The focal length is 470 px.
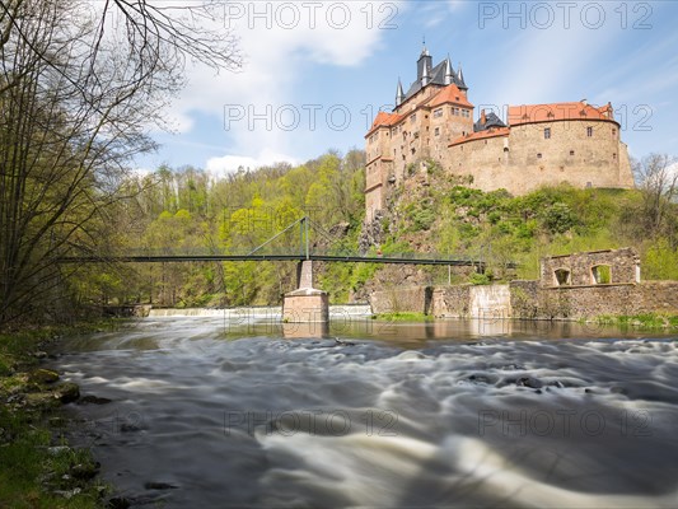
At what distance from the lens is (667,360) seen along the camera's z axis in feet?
32.4

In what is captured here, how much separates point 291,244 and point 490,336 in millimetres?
49956

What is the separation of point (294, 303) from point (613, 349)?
23.2 m

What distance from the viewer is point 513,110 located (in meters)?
58.6

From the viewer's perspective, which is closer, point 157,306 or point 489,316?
point 489,316

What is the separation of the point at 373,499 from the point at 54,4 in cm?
665

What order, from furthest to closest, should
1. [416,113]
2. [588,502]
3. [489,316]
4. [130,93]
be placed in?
[416,113] > [489,316] > [130,93] > [588,502]

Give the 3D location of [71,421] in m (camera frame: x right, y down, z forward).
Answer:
(-3.45, 2.16, 6.09)

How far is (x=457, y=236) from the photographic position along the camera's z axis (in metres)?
52.4

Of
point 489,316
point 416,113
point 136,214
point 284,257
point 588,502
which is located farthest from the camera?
point 416,113

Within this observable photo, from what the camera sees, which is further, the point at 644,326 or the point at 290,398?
the point at 644,326

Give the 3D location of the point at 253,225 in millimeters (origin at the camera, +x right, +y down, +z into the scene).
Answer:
(-11734, -3950, 64447)

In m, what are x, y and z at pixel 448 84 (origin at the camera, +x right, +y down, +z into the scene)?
(15.93, -24.69, 67.31)

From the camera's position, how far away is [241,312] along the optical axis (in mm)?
45898

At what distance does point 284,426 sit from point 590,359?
7.65 metres

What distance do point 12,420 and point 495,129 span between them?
62844 mm

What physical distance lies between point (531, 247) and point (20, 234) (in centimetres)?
4478

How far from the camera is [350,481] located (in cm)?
450

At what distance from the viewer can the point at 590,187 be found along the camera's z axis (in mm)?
53709

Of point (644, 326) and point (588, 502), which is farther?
point (644, 326)

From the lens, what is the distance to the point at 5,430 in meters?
5.21

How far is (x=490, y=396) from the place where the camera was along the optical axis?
7396 millimetres

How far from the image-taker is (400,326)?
24765mm
